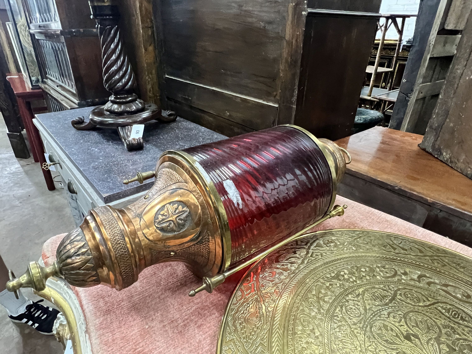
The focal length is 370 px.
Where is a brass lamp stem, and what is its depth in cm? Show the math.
Location: (222, 276)
Edge pixels: (188, 295), (347, 206)
Apparent size = sqrt((347 - 188)**2 + (295 - 206)**2) = 182 px
Real size ~ 32.1 cm
Depth = focal length * real size / apparent size = 370 * 32.1 / 182 = 65.3 cm
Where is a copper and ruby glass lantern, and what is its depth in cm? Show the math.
Location: (205, 210)
Edge pixels: (7, 286), (347, 154)
Apparent size = sqrt((347 - 7)**2 + (286 - 154)**2) = 365 px
Real size ~ 63.1 cm
Depth = focal length * real size / apparent size = 370 * 63.1 / 365 = 64.0 cm
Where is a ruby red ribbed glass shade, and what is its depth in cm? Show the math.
Location: (267, 185)
Edge pixels: (183, 150), (331, 198)
Apparent size = sqrt((331 - 183)**2 + (198 - 150)**2) = 156 px
Real size ~ 29.4 cm
Depth = focal length * real size / apparent size = 370 * 29.4 / 156 = 69.7 cm
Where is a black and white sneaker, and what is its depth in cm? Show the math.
Location: (37, 317)
Edge pixels: (8, 314), (55, 319)
Apparent size = sqrt((55 - 8)**2 + (319 - 314)**2) = 47 px
Real size ~ 16.4 cm
Depth = focal length * real size / apparent size = 370 * 16.4 / 47 = 129.1 cm
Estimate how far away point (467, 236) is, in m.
0.962
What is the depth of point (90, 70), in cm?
158.7
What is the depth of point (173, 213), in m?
0.596
